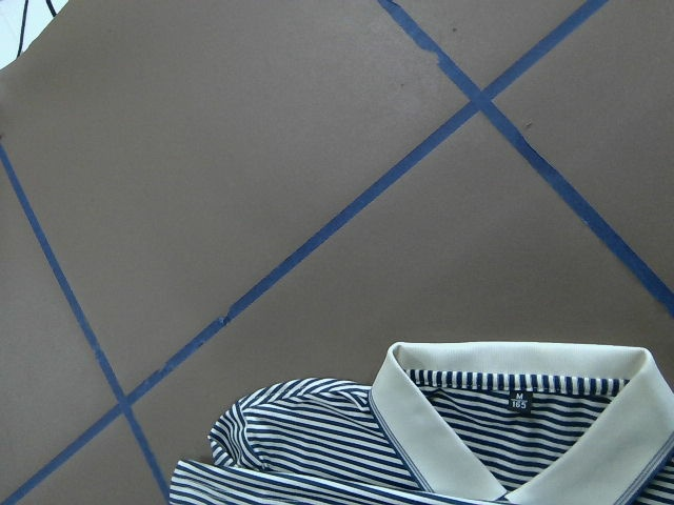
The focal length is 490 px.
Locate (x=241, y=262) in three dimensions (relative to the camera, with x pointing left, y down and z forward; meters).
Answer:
(0.081, 0.010, 0.408)

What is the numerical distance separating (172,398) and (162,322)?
2.58 inches

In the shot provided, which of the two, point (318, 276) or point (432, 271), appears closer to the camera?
point (432, 271)

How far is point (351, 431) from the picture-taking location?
356mm

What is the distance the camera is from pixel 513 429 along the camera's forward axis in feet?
1.05

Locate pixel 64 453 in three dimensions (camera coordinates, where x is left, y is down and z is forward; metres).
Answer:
(0.253, 0.188, 0.448)

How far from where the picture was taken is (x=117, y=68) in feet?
1.60

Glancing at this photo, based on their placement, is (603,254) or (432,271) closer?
(603,254)

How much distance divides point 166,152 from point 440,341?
0.30 metres

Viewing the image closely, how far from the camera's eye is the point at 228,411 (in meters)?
0.39

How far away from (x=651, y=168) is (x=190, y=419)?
38.9 cm

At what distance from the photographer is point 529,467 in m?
0.31

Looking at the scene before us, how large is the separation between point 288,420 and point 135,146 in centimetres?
29.4

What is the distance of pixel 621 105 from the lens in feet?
1.05

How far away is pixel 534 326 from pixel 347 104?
0.22 m

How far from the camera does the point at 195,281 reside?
422mm

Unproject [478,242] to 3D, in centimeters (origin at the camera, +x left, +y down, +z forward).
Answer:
(-9.9, -0.6, 34.3)

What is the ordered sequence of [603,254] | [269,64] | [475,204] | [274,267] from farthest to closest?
[269,64]
[274,267]
[475,204]
[603,254]

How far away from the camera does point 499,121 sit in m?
0.35

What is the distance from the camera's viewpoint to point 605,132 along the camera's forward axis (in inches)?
12.64

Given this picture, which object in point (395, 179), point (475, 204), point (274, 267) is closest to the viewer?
point (475, 204)

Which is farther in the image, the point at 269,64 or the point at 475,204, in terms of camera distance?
the point at 269,64

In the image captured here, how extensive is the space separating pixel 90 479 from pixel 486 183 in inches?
16.66
